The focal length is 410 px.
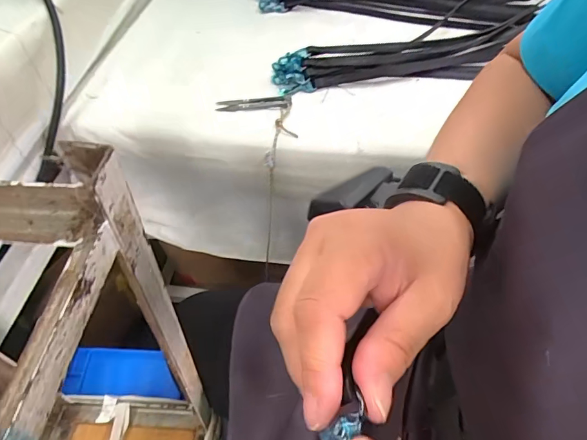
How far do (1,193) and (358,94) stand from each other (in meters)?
0.501

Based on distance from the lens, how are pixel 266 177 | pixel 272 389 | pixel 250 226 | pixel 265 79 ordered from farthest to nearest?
pixel 265 79, pixel 250 226, pixel 266 177, pixel 272 389

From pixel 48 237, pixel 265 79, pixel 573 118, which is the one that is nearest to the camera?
pixel 573 118

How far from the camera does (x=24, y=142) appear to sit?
49.9 centimetres

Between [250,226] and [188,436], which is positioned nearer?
[188,436]

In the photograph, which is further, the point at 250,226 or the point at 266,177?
the point at 250,226

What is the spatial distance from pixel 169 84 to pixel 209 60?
0.485 ft

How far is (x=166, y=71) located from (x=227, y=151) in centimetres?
63.0

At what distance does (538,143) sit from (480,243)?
5.7 cm

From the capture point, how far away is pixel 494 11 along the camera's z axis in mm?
762

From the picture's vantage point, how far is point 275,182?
0.564 meters

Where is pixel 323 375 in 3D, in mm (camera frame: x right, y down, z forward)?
(11, 57, 152)

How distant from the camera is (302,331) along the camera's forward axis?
15.5 cm

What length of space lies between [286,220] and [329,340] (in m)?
0.511

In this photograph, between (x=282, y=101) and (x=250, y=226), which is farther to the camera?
(x=250, y=226)

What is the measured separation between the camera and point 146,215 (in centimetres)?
70.9

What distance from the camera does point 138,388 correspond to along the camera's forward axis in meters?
0.683

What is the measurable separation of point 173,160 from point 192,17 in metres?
0.478

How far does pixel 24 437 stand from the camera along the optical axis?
5.96 inches

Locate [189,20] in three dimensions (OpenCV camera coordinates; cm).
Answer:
(-22.5, -43.3, 89.3)

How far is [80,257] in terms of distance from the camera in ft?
0.709

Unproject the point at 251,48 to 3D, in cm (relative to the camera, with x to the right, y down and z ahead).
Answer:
(-9.7, -40.0, 95.9)

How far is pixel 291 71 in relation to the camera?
2.003 ft
